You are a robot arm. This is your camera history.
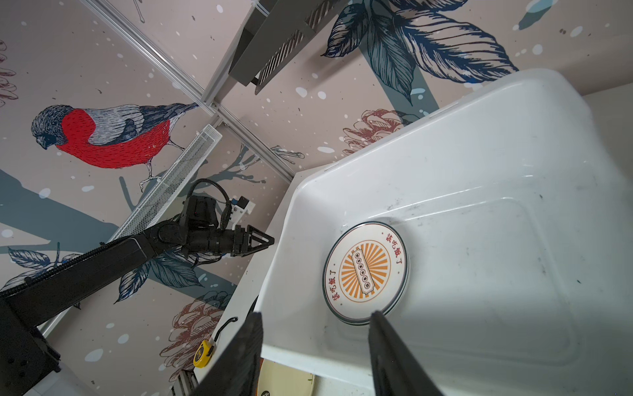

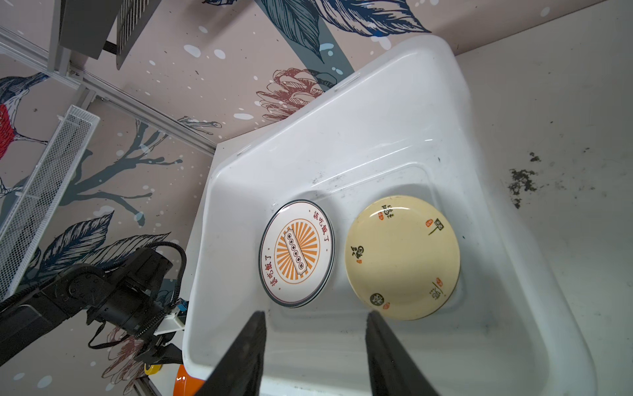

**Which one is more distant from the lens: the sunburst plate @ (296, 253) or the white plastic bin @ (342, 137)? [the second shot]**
The sunburst plate

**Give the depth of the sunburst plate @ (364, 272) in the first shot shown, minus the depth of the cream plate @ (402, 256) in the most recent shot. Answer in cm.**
10.2 cm

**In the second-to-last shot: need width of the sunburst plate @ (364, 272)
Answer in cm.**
About 17.2 cm

